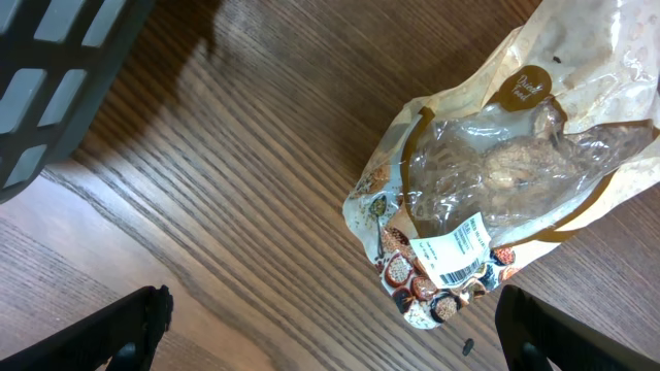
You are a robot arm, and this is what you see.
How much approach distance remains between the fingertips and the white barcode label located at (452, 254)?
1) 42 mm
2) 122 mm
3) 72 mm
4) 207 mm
3
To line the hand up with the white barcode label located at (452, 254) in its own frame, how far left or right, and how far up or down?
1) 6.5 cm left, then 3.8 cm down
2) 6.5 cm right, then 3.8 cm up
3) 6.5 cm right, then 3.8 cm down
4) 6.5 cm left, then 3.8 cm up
3
